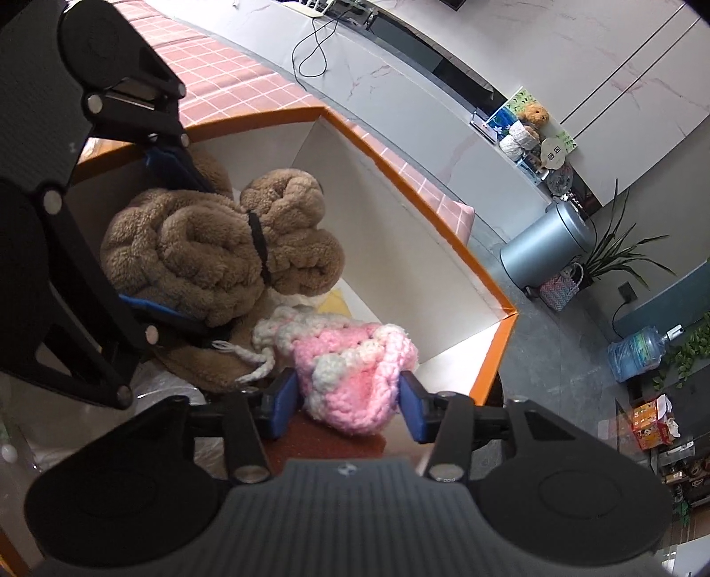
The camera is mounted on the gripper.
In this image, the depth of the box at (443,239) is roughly 22cm.
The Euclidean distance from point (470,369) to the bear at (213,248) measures 17cm.
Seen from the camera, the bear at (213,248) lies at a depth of 14cm.
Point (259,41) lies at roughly 123cm from the camera.
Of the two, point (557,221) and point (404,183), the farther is point (557,221).
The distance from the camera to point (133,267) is 12cm.
